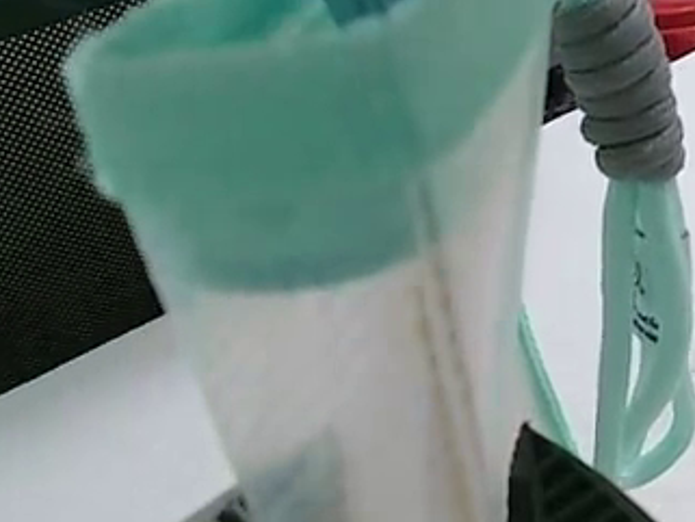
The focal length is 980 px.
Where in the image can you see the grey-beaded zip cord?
[633,293]

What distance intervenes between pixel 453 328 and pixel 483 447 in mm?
17

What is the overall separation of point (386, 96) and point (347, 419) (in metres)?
0.03

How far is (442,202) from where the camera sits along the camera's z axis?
0.09m

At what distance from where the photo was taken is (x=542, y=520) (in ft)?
0.35

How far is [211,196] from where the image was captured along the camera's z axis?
0.281 feet

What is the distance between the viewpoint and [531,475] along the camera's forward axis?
116mm

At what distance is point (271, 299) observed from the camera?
0.09m

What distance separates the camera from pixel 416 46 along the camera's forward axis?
82 millimetres

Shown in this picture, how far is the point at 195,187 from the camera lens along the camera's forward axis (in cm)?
8.6

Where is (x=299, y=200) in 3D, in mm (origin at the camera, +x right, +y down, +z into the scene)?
(-4, -5, 85)

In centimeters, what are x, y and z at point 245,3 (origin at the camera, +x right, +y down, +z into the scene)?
(-1.0, -2.6, 10.0)

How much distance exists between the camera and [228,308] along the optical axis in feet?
0.30

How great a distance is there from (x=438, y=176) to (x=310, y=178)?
0.038 feet
